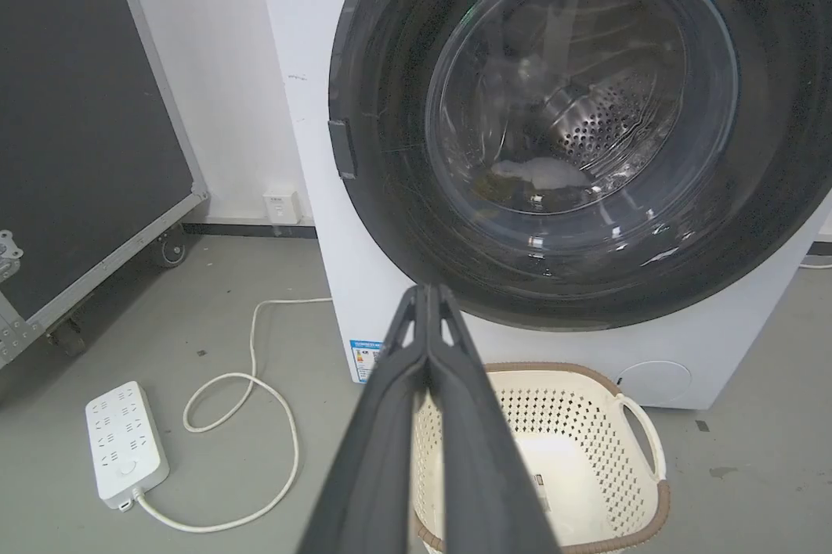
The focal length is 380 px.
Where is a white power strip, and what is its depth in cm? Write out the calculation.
Location: (127, 452)
Edges: (93, 457), (157, 436)
Size in the image = √((157 - 93)² + (457 - 436)²) = 67 px
Real size ≈ 10.5 cm
Distance = focal length · real size / size in the image = 380 · 10.5 / 67 = 59.6 cm
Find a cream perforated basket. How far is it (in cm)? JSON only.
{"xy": [601, 487], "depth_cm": 53.8}
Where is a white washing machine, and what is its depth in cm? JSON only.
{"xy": [576, 155], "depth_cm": 44.7}
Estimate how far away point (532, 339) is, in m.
0.58
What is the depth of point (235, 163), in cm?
110.1
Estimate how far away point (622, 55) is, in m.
0.38
